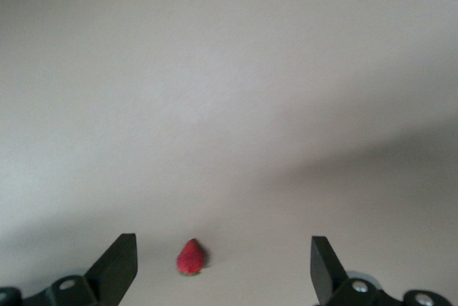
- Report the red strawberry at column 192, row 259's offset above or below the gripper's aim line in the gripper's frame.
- 105 mm down
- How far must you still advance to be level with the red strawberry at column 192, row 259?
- 166 mm
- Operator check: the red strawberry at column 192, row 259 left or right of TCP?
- Left
